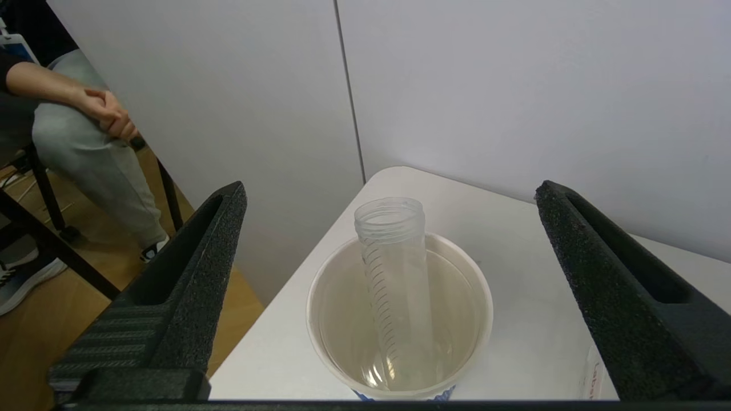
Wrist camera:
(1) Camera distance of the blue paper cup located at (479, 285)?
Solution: Approx. 0.161 m.
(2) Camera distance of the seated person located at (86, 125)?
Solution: Approx. 0.896 m.
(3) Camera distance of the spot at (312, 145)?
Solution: Approx. 0.424 m.
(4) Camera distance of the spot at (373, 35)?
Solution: Approx. 0.277 m.
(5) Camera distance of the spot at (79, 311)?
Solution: Approx. 1.272 m.
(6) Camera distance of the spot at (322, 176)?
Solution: Approx. 0.456 m.
